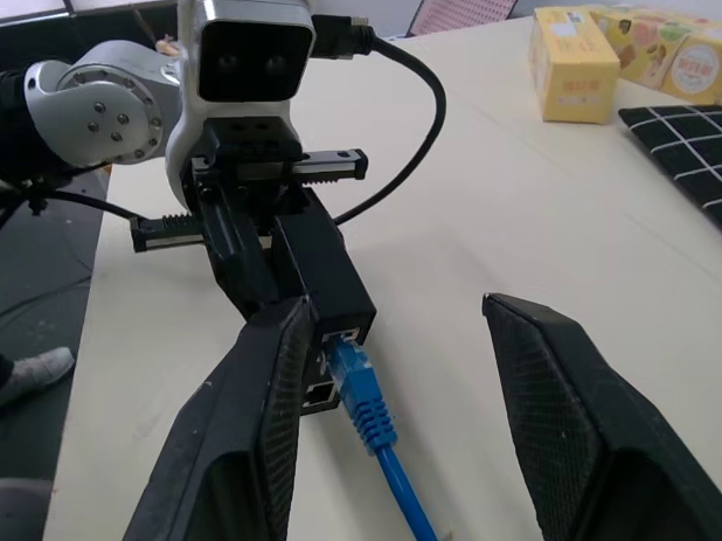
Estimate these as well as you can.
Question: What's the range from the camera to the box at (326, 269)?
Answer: Somewhere near 14.6 centimeters.

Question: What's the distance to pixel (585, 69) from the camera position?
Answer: Roughly 43.0 centimeters.

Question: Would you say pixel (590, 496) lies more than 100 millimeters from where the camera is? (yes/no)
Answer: No

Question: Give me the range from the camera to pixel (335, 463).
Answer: 21.6 centimeters.

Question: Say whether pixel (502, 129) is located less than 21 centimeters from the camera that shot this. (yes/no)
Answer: No

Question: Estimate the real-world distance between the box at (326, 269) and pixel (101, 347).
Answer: ~20.0 centimeters

